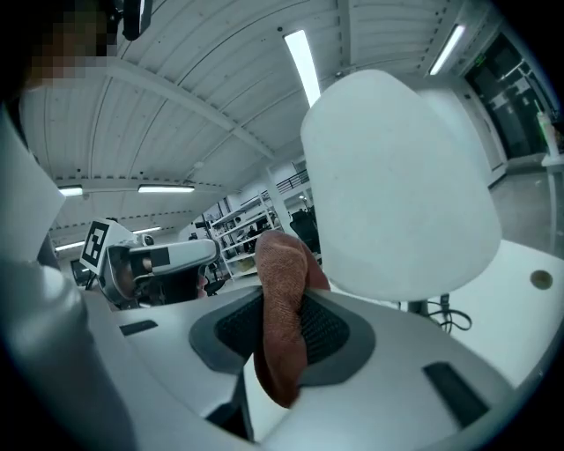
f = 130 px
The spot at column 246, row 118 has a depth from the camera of 73 inches.
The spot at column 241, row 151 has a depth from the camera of 108 inches.
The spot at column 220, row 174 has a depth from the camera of 129 inches.
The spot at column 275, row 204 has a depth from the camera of 135 inches.
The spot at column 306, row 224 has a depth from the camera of 99 inches.
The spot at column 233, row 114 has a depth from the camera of 66 inches.
